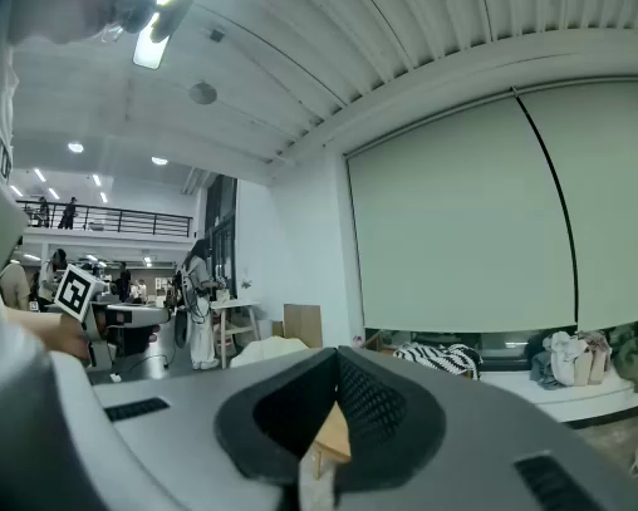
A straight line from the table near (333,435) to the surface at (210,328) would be 1.91 m long.
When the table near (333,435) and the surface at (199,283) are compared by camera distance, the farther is the surface at (199,283).
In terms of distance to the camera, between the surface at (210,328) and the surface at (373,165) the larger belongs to the surface at (210,328).
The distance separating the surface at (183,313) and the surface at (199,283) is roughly 0.41 m.
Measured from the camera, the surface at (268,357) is 1.93 m away.
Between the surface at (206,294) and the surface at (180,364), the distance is 1.02 m.
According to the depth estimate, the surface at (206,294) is 2.18 m from the camera.
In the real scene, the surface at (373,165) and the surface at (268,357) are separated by 2.31 m, point to point.
